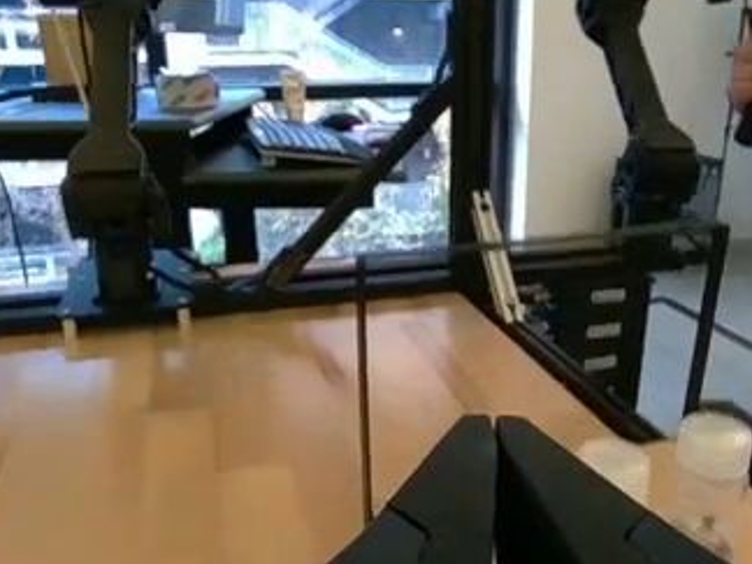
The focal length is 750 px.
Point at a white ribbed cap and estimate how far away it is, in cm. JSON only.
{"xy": [713, 442], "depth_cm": 33.7}
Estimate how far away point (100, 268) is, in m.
0.74
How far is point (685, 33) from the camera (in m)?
3.45
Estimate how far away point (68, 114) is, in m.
1.14
